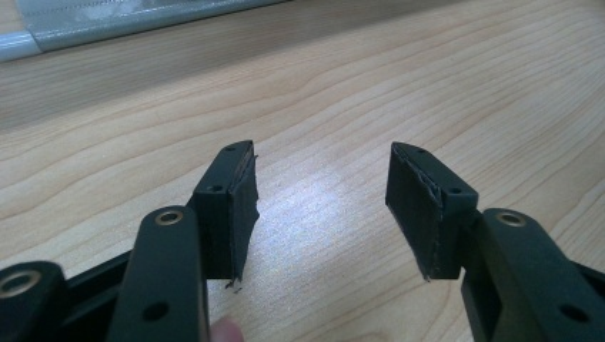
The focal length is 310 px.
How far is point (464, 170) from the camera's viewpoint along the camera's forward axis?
0.547 feet

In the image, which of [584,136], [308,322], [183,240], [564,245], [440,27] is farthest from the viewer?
[440,27]

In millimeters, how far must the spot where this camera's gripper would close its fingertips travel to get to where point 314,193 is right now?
34

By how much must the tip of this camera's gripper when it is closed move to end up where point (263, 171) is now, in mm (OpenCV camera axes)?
(-28, -2, 34)

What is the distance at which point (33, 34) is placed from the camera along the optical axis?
0.501ft

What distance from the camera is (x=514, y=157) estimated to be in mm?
178

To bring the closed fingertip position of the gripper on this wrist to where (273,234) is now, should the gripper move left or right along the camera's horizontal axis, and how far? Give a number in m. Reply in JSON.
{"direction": "left", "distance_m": 0.022}

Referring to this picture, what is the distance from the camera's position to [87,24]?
16.6 cm

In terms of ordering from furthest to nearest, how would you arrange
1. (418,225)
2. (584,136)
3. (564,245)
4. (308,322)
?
(584,136) > (564,245) > (308,322) > (418,225)

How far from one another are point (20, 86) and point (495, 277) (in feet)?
0.661

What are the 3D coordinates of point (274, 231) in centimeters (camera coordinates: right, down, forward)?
(-1.2, 2.6, 13.2)

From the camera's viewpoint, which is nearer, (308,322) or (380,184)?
(308,322)

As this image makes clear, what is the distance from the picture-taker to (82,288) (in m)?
0.064

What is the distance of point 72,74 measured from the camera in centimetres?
15.4

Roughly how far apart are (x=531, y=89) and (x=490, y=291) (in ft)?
0.690

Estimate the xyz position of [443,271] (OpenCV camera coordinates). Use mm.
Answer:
(38, 27, 83)

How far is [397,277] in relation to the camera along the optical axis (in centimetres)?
13.0

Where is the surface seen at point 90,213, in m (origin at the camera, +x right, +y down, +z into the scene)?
(-0.084, 0.017, 0.122)

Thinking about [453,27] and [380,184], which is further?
[453,27]

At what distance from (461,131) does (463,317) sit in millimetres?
104

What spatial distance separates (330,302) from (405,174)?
60 mm

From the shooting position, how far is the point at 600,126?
0.680 ft

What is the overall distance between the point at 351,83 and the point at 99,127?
0.136m

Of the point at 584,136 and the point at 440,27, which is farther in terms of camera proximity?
the point at 440,27

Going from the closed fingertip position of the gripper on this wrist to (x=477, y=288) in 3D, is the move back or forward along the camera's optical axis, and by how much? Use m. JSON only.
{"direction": "back", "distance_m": 0.041}

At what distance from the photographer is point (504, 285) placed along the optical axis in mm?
58

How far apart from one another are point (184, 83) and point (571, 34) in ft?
1.056
